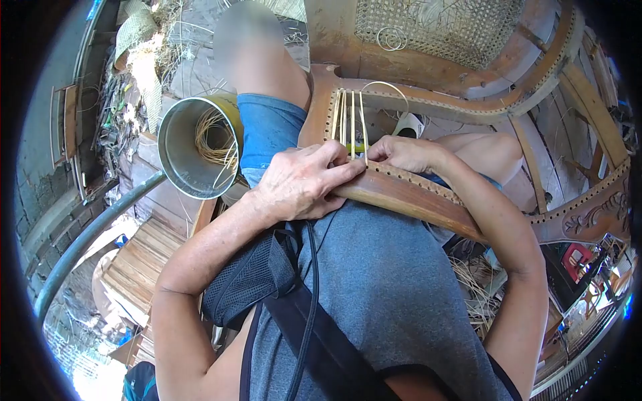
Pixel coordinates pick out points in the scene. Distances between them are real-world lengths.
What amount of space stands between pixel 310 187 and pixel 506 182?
0.41 m

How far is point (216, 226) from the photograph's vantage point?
0.24 metres

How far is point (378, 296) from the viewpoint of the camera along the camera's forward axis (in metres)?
0.21

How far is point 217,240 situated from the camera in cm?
24.1

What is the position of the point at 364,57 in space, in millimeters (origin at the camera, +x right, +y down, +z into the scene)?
(74, -302, 351)

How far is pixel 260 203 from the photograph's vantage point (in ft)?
0.82

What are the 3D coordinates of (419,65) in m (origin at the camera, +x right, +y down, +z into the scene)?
(0.199, -0.299, 0.348)

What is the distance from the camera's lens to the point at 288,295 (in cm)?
20.6

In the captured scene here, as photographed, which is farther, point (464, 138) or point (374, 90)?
point (464, 138)

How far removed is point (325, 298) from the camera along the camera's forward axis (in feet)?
0.68

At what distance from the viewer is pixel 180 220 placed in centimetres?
98.4

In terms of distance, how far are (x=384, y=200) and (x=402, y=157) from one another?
0.07m

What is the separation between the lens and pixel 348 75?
0.40 meters

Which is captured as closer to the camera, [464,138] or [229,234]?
[229,234]

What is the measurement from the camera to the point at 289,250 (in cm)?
27.2

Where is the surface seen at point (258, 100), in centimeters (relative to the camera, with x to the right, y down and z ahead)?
(-10.8, -15.4, 27.3)

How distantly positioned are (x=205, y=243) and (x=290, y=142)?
0.20 meters

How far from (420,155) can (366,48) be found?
26.0 cm

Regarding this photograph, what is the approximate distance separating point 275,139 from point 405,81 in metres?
0.33

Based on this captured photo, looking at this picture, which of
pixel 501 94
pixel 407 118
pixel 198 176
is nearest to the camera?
pixel 501 94

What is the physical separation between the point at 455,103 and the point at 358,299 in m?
0.43

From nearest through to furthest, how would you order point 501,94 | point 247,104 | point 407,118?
point 247,104
point 501,94
point 407,118

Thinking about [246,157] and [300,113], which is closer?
[300,113]
